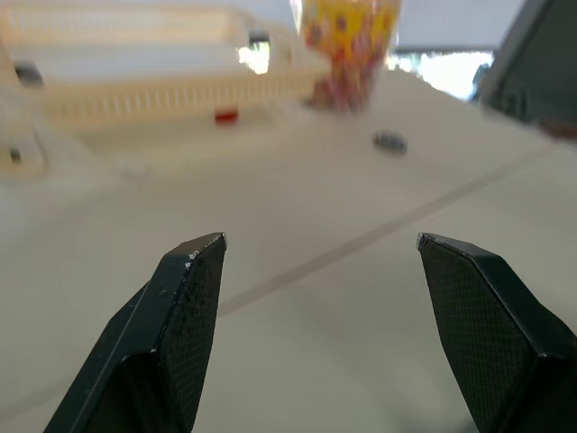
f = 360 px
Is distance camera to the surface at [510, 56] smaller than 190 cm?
Yes.
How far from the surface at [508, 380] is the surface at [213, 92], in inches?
15.7 in.
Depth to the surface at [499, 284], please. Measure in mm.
68 mm.
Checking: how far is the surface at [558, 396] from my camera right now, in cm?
5.6 cm.
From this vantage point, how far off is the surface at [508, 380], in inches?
2.4 in.
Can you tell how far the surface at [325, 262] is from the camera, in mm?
310 mm.
